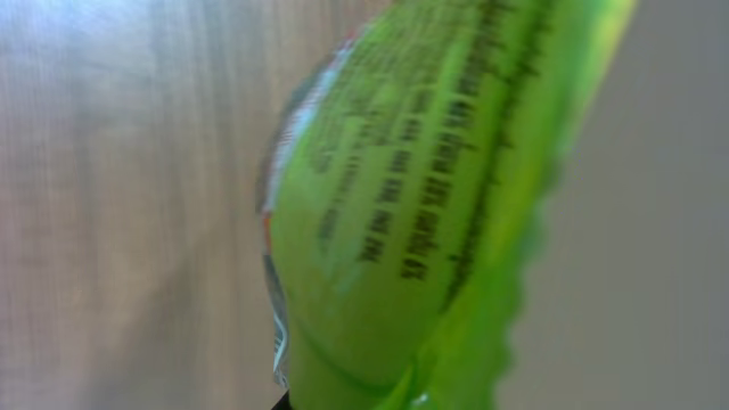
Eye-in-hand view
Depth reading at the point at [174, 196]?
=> About 11.5 inches.
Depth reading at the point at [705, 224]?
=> About 10.6 inches.
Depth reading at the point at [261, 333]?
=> About 13.6 inches.
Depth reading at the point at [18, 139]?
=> About 9.0 inches.
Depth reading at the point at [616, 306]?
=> About 12.3 inches.
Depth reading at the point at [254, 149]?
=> About 13.3 inches.
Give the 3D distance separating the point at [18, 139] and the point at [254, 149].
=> About 6.3 inches.
